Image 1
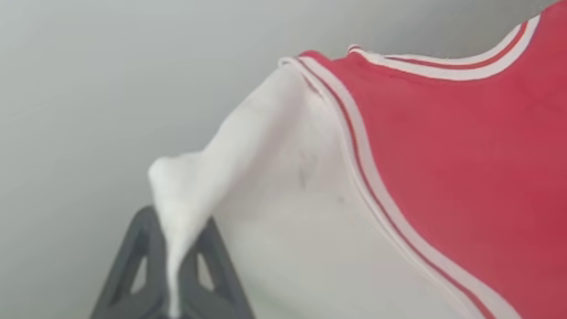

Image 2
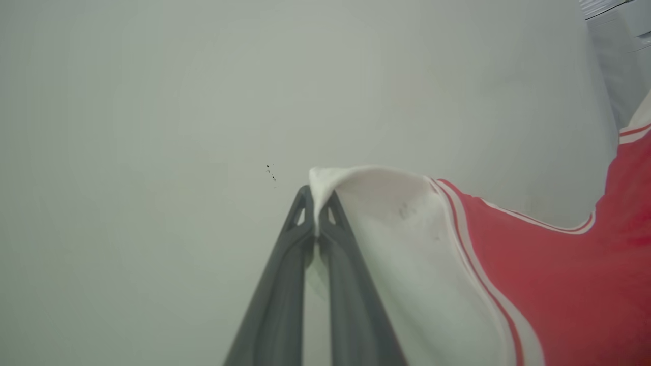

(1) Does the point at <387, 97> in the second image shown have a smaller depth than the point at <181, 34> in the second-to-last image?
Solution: Nope
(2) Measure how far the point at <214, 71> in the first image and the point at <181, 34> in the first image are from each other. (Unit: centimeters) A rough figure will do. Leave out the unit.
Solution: 5
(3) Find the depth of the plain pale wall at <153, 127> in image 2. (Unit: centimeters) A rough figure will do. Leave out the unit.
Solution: 45
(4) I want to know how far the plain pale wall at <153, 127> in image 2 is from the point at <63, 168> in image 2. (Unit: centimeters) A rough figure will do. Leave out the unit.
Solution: 17
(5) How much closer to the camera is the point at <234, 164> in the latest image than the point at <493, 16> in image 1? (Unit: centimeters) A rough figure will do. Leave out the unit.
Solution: 22
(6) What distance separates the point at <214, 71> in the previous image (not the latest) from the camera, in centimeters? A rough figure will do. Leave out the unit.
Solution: 50
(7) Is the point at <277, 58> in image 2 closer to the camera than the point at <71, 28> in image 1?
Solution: Nope
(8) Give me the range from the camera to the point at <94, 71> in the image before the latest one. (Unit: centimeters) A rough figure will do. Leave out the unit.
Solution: 43
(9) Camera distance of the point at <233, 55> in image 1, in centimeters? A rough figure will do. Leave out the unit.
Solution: 50
